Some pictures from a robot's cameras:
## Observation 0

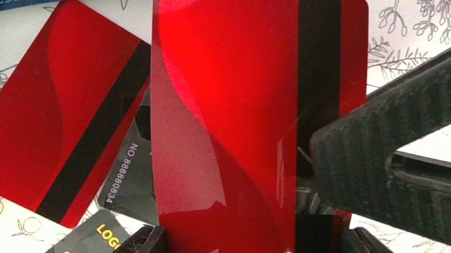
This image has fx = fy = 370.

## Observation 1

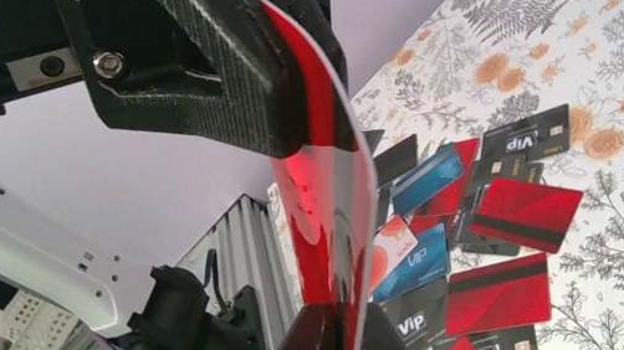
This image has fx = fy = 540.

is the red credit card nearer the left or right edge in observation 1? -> right
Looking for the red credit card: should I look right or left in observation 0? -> left
